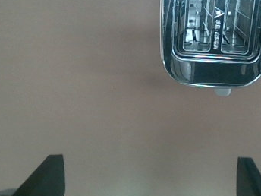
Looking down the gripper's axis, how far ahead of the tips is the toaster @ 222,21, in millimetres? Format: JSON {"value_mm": 238}
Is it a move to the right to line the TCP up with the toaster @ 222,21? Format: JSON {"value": true}
